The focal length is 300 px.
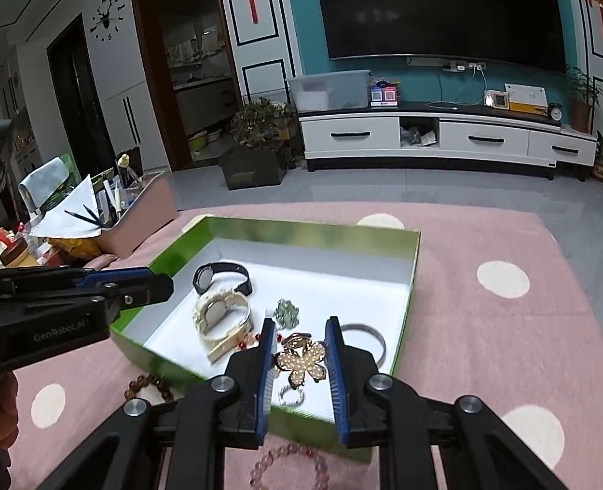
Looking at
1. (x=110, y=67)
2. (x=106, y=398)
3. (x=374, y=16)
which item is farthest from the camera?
(x=110, y=67)

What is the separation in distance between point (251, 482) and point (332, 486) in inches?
2.37

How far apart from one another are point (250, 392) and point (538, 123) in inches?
78.51

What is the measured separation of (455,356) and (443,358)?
0.012 meters

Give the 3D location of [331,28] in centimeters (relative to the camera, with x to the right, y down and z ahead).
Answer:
(18.9, -139.9, 153.6)

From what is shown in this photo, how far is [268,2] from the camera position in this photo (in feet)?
5.013

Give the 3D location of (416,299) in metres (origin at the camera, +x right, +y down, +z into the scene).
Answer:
(0.125, 0.059, 0.302)

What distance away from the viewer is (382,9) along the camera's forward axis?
1.370 metres

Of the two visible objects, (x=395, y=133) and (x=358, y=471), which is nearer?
(x=358, y=471)

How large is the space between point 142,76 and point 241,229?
2674 millimetres

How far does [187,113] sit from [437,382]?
3.325 m

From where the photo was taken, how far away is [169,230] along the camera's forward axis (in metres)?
0.544

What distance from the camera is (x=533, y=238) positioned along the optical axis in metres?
0.342

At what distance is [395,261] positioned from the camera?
0.308 m

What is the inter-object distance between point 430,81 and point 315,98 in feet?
2.583

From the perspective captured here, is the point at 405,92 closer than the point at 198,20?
Yes

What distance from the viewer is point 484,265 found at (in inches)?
12.64

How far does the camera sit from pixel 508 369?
0.203 metres

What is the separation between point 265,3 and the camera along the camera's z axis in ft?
5.038

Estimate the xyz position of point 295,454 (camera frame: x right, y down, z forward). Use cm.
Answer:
(-0.5, 16.0, 18.7)

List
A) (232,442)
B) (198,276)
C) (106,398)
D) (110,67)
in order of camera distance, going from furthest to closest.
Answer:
(110,67), (198,276), (106,398), (232,442)

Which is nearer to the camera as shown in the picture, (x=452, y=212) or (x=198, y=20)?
(x=452, y=212)

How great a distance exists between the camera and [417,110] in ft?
4.895
